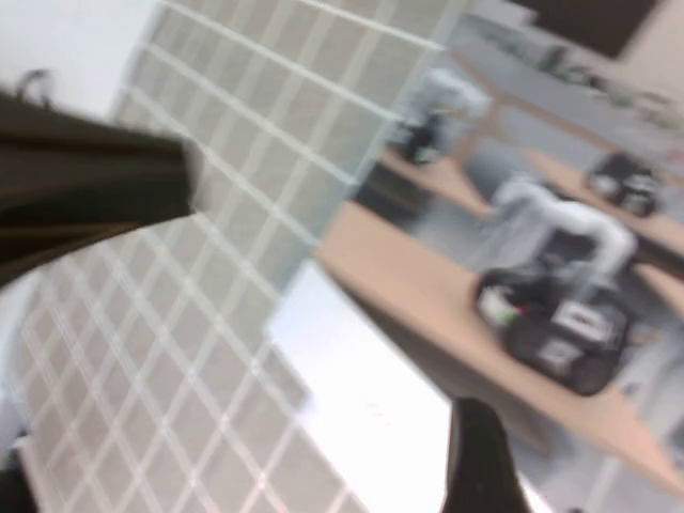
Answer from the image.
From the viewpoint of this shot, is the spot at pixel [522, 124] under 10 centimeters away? No
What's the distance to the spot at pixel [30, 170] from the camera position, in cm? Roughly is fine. That's 16 centimeters.
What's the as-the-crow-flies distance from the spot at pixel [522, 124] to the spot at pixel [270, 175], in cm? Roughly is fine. Roughly 17 centimeters in a straight line.
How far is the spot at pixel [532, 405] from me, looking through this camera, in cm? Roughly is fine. Roughly 23 centimeters.
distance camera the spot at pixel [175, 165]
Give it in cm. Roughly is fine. That's 18 centimeters.
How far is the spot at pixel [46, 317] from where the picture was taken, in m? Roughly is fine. It's about 0.57 meters away.
